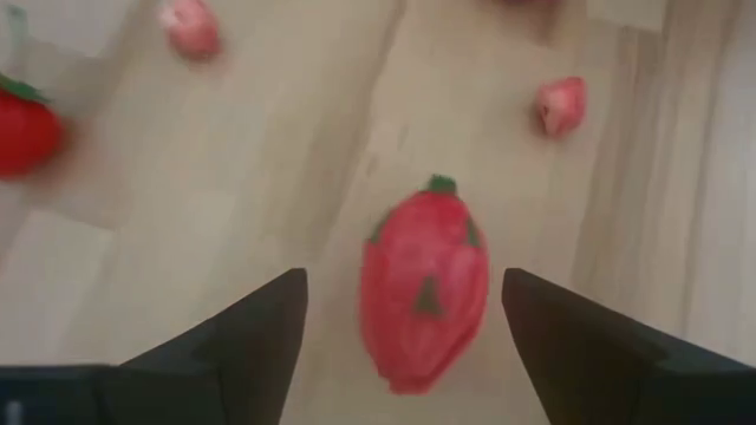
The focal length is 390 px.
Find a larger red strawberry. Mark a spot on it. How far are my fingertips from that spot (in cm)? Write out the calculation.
Where the fingertips would meet: at (413, 280), depth ≈ 10.9 cm
Larger red strawberry: at (423, 294), depth ≈ 12.1 cm
Ahead = object depth - fingertip depth = 12.1 - 10.9 = 1.2 cm
Right of the fingertips ≈ 0.4 cm
Down from the fingertips ≈ 0.7 cm
Total distance = sqrt(ahead^2 + right^2 + down^2) = sqrt(1.2^2 + 0.4^2 + 0.7^2) = 1.4 cm
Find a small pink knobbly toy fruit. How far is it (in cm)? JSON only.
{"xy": [190, 28], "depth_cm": 17.7}
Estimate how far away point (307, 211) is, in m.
0.17
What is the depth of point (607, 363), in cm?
6.7
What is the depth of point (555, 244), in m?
0.17
